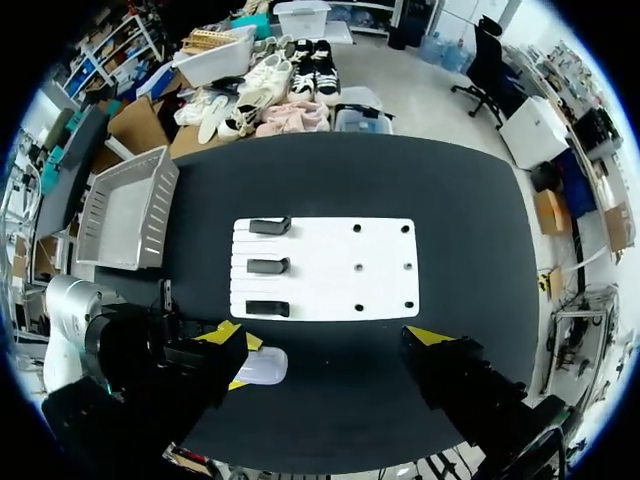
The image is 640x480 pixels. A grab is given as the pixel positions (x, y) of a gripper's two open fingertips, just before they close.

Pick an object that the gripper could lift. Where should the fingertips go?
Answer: [[270, 294], [270, 320]]

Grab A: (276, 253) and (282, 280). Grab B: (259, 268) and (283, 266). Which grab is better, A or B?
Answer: A

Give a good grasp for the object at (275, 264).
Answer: [[271, 254], [272, 280]]

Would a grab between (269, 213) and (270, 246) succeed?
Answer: Yes

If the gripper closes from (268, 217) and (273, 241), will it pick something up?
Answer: Yes

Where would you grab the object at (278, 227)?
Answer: [[272, 242], [273, 217]]

